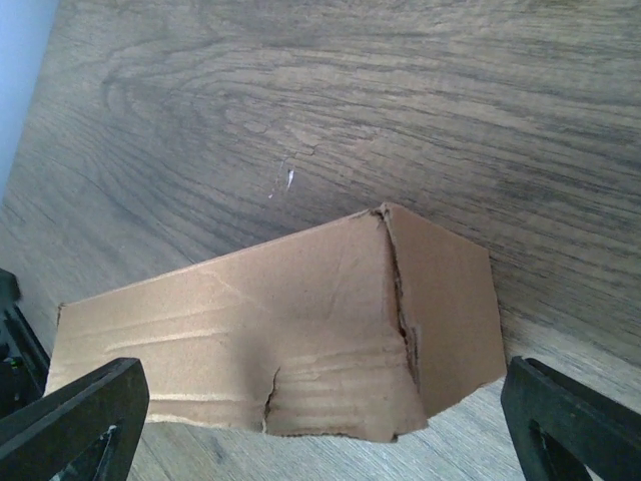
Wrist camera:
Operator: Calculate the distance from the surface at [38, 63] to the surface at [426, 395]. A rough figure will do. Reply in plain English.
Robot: The real-world distance between the surface at [38, 63] and the surface at [426, 395] is approximately 690 millimetres.
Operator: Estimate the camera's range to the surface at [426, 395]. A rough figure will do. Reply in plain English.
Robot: Seen from the camera, the surface at [426, 395] lies at a depth of 86 millimetres.
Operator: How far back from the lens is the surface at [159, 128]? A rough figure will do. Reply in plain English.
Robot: As far as I can tell, the surface at [159, 128] is 328 millimetres from the camera.
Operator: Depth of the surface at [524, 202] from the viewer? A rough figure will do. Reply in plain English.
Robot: The distance between the lens and the surface at [524, 202] is 158 millimetres.
